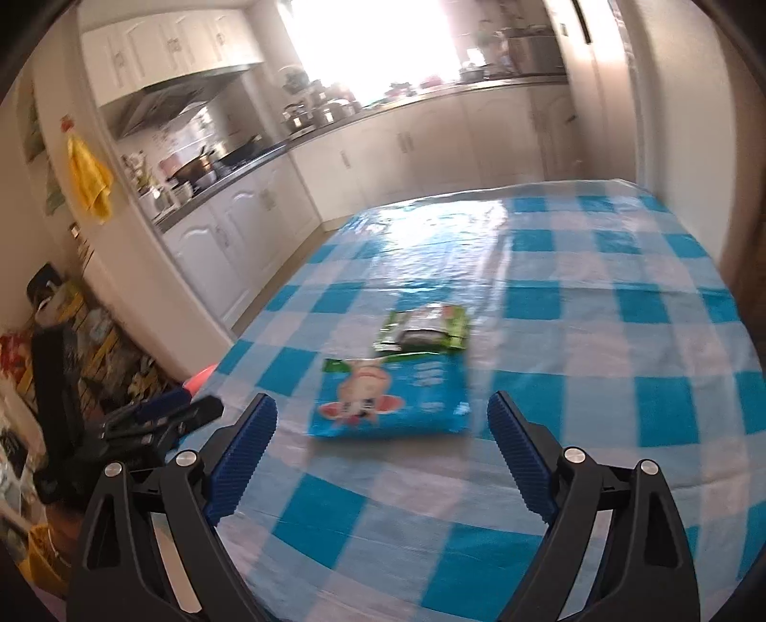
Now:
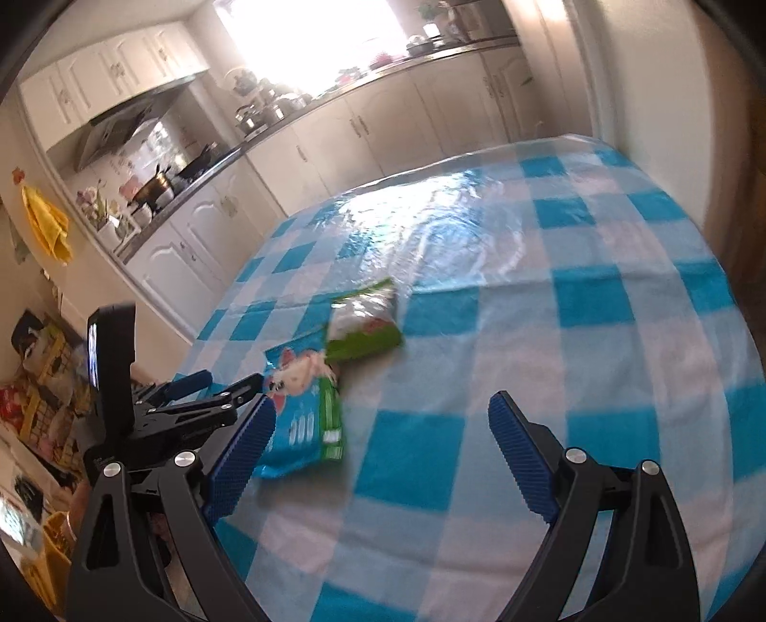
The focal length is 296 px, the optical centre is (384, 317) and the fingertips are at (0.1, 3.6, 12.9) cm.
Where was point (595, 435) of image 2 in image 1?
[652, 390]
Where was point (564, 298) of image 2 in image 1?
[622, 302]
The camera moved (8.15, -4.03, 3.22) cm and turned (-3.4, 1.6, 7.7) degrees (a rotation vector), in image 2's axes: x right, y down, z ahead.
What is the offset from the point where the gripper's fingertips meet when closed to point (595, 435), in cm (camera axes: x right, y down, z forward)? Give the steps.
Same point in image 1: (652, 390)
Lens distortion: too large to triangulate
Estimated depth ≈ 11.3 cm
Right of the camera ≈ 10.7 cm
Down from the camera ≈ 6.0 cm
From the fingertips = (right, down, depth) − fingertips = (10.7, 6.0, 11.3) − (0.1, 3.6, 12.9) = (10.6, 2.4, -1.6) cm
Between the fingers? no
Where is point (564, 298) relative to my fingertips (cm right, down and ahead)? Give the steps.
Same point in image 1: (622, 302)
Lens distortion: too large to triangulate
Estimated depth ≈ 17.4 cm
Right of the camera ≈ 12.2 cm
Down from the camera ≈ -1.3 cm
From the fingertips = (right, down, depth) − fingertips = (12.2, -1.3, 17.4) − (0.1, 3.6, 12.9) = (12.1, -4.9, 4.5) cm
Between the fingers? no
